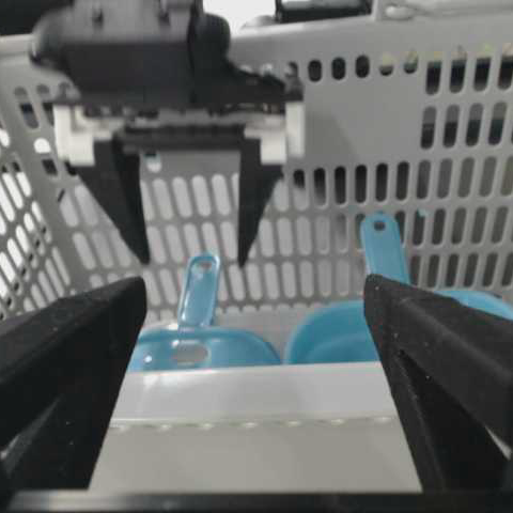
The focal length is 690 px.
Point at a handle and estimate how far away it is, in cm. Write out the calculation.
Pixel: (199, 289)
Edge pixels: (183, 287), (217, 294)
Apparent size = √((217 - 183)² + (294 - 287)²) = 35 px
True size ≈ 2.5 cm
Distance = focal length · true size / apparent size = 690 · 2.5 / 35 = 49.3 cm
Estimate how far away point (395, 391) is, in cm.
13.6
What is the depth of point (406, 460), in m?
0.27
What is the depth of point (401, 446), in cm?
26.1
